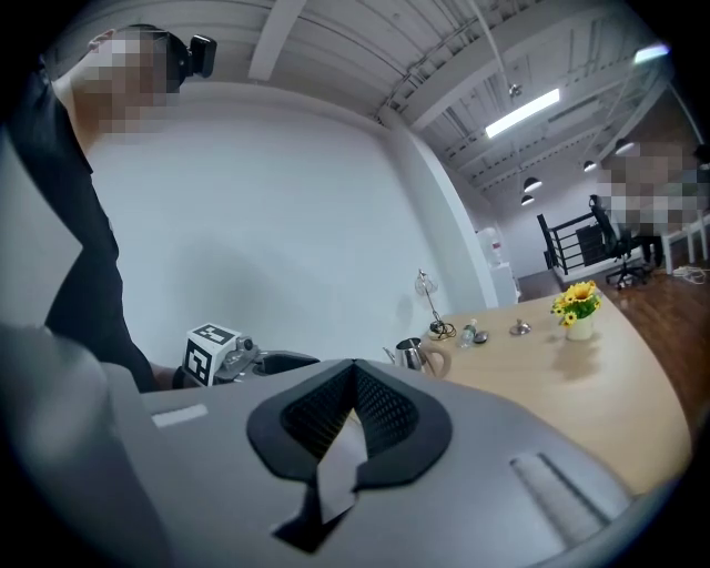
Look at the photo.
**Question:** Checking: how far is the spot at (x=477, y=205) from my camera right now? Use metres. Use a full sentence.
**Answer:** The spot at (x=477, y=205) lies at roughly 3.510 metres from the camera.

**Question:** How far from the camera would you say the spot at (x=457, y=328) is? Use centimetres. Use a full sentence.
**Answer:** In camera coordinates, the spot at (x=457, y=328) has a depth of 86.1 centimetres.

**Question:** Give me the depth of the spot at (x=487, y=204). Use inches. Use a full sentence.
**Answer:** The spot at (x=487, y=204) is at a depth of 176.4 inches.

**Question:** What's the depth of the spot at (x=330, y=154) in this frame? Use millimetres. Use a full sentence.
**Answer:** In this image, the depth of the spot at (x=330, y=154) is roughly 972 millimetres.

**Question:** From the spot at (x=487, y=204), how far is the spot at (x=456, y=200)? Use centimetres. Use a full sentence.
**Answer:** The spot at (x=456, y=200) lies at a distance from the spot at (x=487, y=204) of about 485.9 centimetres.

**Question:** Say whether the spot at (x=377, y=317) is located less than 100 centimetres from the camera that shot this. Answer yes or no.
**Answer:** yes

